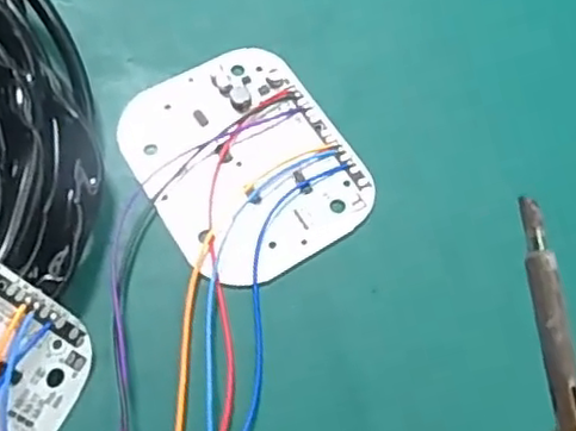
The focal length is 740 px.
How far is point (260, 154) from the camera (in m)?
0.312
